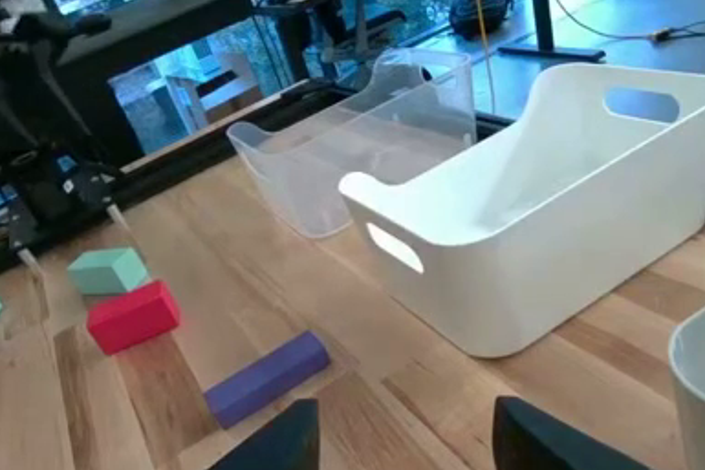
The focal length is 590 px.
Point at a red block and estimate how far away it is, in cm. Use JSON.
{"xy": [136, 315], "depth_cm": 44.0}
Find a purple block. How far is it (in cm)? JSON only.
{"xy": [282, 370], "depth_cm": 35.1}
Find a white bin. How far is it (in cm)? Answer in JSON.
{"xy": [515, 233], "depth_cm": 27.2}
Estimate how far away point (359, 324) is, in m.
0.385
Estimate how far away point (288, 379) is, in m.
0.353
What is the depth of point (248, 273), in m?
0.484
